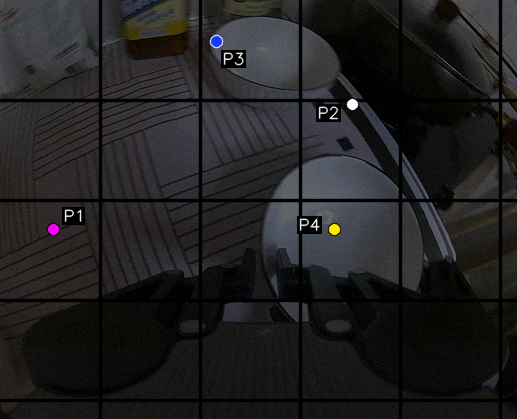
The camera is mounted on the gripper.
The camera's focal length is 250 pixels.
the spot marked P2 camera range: 0.259 metres.
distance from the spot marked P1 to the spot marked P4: 0.235 metres.
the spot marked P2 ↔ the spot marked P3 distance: 0.168 metres.
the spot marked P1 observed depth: 0.163 metres.
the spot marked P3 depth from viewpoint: 0.183 metres.
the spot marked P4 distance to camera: 0.174 metres.
